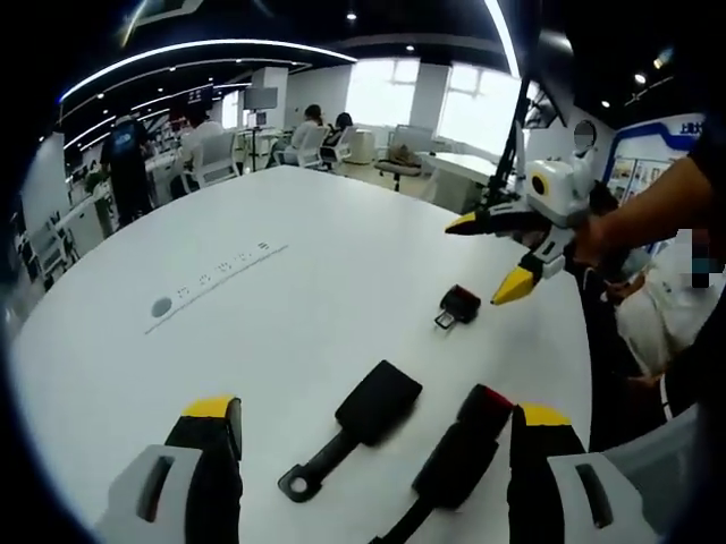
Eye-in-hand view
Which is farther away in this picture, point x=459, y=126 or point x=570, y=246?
Point x=459, y=126.
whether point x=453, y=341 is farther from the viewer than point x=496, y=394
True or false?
True.
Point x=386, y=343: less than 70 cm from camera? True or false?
True.
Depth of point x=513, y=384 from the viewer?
~24.5 cm.
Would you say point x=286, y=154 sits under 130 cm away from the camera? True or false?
False.
